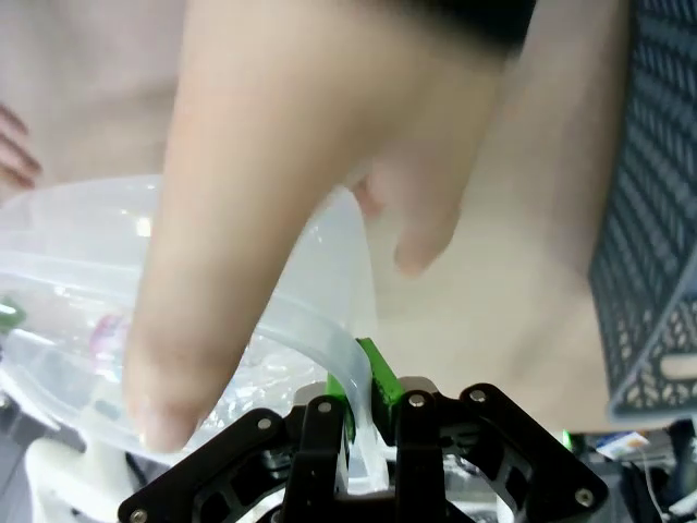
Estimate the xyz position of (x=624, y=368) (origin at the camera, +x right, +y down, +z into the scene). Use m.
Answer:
(0.166, 0.061, 0.197)

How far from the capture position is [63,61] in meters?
0.25

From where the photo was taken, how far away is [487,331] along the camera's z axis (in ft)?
1.17

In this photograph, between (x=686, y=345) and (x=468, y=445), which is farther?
(x=686, y=345)

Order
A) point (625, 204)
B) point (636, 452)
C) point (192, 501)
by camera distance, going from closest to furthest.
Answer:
point (192, 501) → point (625, 204) → point (636, 452)

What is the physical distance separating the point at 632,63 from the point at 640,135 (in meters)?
0.05

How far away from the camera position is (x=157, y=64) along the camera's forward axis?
9.66 inches

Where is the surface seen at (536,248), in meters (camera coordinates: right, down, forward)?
(0.145, -0.016, 0.291)

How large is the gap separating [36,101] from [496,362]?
543 mm

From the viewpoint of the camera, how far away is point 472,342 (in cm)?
37.0

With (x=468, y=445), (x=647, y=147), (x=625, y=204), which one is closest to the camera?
(x=468, y=445)

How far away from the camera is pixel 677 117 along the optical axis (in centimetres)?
13.7

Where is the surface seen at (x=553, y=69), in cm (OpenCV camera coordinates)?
(12.5, -12.5, 20.4)

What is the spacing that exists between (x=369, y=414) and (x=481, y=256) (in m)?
0.21

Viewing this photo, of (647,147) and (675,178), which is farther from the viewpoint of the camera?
(647,147)

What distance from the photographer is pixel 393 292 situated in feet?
1.13

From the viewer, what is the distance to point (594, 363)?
0.36 meters

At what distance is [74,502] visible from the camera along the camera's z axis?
511mm

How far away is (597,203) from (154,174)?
36.5 centimetres

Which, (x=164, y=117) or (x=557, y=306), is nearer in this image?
(x=164, y=117)

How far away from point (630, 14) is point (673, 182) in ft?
0.38

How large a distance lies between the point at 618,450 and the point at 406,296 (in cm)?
167.7

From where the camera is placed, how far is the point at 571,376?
0.38 m
